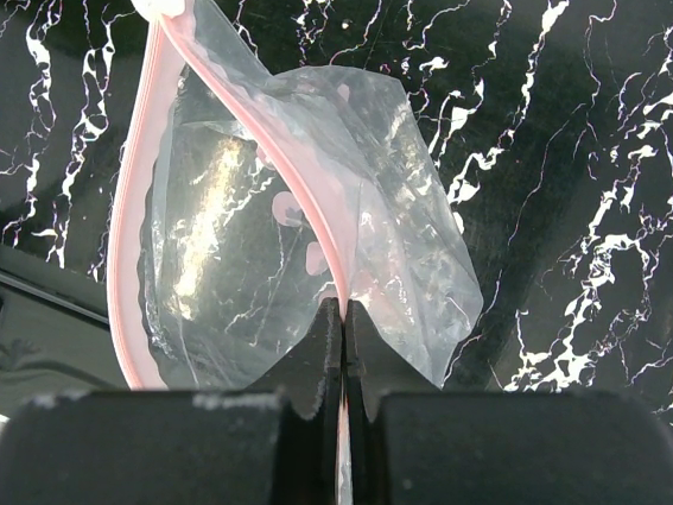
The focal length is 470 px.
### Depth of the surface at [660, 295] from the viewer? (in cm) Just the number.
39.5

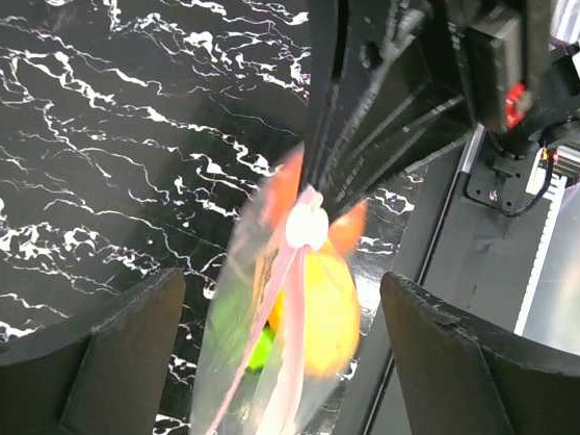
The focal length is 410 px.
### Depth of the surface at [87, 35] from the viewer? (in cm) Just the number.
56.5

